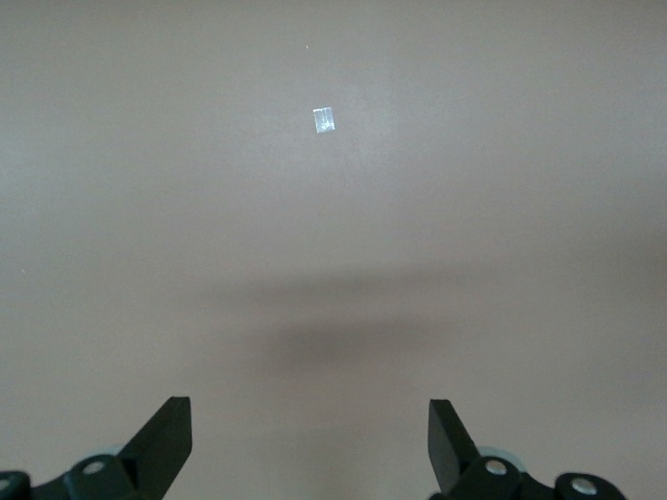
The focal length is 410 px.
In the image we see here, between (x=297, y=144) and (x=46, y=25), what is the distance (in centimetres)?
35.6

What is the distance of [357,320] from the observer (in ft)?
1.883

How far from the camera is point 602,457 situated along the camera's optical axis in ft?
1.969

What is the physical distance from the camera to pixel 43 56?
52.5cm

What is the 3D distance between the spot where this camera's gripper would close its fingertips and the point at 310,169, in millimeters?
417

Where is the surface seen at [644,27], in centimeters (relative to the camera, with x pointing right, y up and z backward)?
(38.3, 28.3, -50.1)

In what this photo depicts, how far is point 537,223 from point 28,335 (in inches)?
29.39

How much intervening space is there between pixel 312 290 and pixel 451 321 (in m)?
0.202

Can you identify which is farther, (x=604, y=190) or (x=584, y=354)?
(x=584, y=354)

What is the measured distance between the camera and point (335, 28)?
511mm

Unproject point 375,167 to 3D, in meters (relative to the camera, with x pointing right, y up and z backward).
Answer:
(0.052, 0.116, -0.538)

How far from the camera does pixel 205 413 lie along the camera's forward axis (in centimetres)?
60.5

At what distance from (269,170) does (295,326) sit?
221 mm

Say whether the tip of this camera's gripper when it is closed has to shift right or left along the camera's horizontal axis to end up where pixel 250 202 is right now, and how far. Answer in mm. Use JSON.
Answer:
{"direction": "left", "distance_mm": 107}

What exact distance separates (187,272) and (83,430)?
0.307 m

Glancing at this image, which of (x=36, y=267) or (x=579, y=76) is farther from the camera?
(x=36, y=267)

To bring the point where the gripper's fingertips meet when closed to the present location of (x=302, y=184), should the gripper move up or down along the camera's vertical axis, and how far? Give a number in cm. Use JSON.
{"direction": "up", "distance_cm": 15.6}

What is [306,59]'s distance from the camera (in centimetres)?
51.8

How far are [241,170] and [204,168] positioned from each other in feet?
0.163

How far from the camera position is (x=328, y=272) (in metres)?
0.564

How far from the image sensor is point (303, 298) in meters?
0.571

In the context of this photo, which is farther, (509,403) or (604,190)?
(509,403)

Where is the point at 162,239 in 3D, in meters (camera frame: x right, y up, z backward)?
(-0.244, 0.022, -0.562)

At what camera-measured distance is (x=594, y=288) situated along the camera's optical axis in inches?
21.94

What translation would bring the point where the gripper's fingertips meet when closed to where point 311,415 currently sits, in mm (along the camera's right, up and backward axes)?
(-28, -177, -437)
